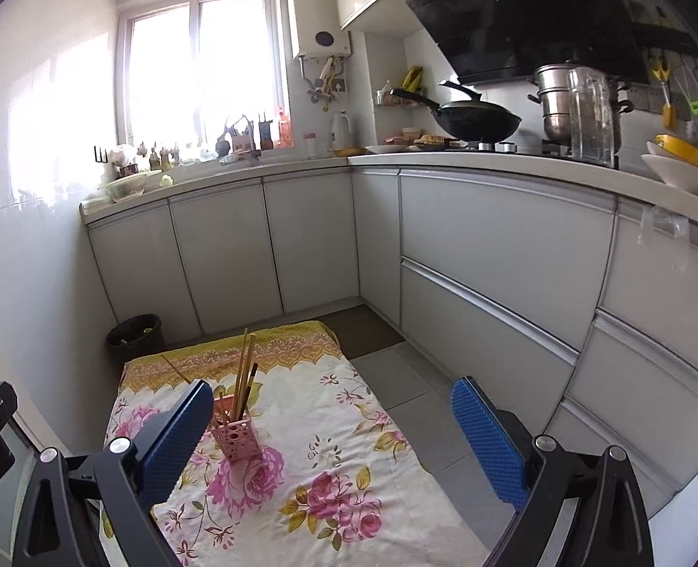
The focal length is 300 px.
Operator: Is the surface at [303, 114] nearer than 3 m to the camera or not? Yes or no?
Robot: Yes
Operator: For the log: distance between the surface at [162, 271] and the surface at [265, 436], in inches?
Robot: 36.5 in
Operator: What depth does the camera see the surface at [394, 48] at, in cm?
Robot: 135.4 cm
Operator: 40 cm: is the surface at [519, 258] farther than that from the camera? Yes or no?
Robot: Yes
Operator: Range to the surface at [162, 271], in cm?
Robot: 108.3 cm
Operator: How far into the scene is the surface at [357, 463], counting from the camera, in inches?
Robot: 17.1 in
